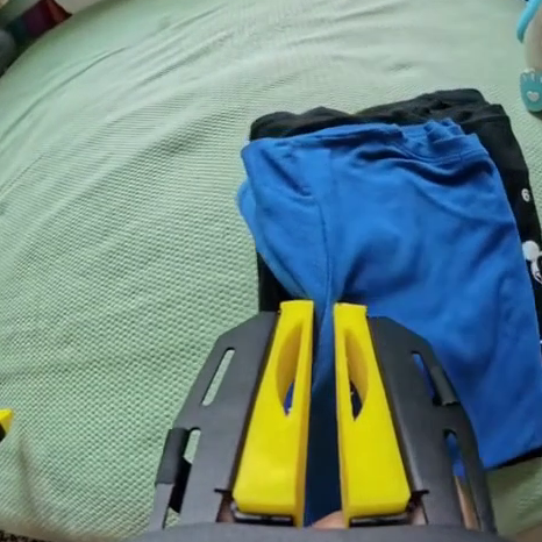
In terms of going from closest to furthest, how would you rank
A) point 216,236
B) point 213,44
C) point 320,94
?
point 216,236 < point 320,94 < point 213,44

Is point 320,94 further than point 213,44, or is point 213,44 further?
point 213,44

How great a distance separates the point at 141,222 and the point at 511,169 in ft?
1.27

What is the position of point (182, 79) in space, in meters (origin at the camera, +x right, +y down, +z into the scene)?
(-0.155, -0.314, 0.493)

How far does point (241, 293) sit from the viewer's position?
0.31 meters

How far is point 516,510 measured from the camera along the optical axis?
18.4cm

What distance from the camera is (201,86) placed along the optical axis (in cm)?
46.2

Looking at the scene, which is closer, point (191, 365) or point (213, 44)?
point (191, 365)

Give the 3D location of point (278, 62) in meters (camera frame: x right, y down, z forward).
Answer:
(-0.001, -0.320, 0.454)

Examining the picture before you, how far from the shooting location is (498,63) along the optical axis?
1.244 ft

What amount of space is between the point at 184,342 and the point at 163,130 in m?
0.30

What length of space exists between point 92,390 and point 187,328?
0.13 meters

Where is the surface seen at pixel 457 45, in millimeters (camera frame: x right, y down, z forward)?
(278, -382, 409)

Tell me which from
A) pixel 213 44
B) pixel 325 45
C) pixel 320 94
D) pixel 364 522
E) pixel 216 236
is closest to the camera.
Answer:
pixel 364 522

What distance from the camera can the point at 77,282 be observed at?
372 millimetres

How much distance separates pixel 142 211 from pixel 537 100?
53.0 centimetres

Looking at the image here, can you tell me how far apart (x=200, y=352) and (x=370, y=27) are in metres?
0.57

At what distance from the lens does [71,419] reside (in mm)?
307

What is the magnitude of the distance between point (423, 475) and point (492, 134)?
300mm

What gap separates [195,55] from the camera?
532 millimetres

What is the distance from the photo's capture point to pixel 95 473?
275 mm

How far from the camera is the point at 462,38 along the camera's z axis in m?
0.42
